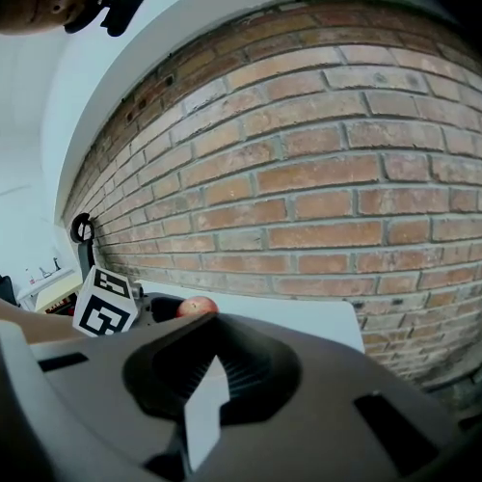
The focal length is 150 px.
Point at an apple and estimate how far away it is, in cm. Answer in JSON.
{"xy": [195, 306], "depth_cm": 23.4}
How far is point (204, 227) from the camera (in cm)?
36.2
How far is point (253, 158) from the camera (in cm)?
25.4
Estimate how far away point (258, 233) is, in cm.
30.4
